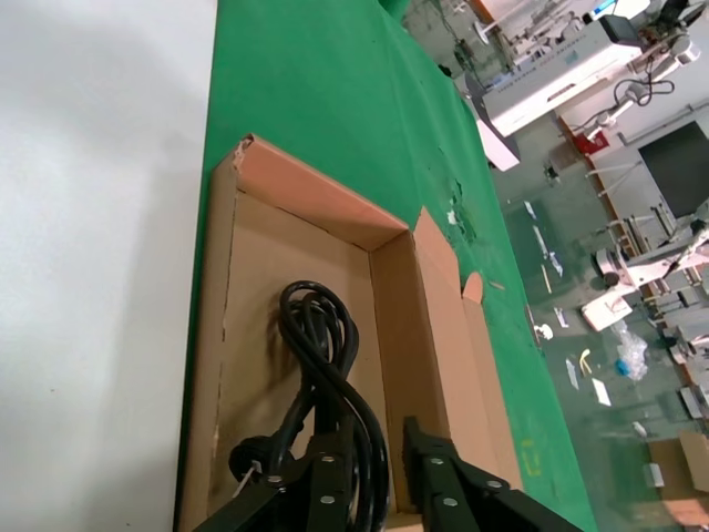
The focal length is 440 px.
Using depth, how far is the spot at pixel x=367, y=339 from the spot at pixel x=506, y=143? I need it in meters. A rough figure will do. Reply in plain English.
Roughly 2.9 m in a straight line.

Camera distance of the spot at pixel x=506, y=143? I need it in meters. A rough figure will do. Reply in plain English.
It's about 3.0 m away.

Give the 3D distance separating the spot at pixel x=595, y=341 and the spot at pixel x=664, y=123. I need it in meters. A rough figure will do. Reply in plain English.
4.9 m or so.

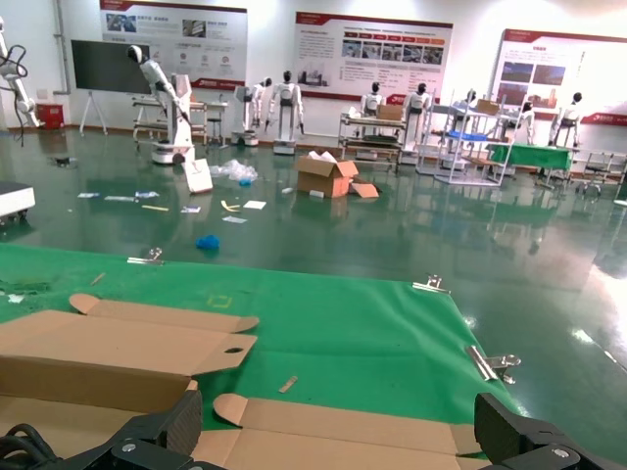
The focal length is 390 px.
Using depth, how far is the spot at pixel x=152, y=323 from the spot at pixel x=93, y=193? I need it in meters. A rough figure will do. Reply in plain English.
Roughly 3.7 m in a straight line.

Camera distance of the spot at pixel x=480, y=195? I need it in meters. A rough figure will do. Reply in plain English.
It's about 4.9 m away.

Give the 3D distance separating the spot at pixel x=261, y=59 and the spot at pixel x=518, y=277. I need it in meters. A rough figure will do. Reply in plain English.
5.5 m or so.

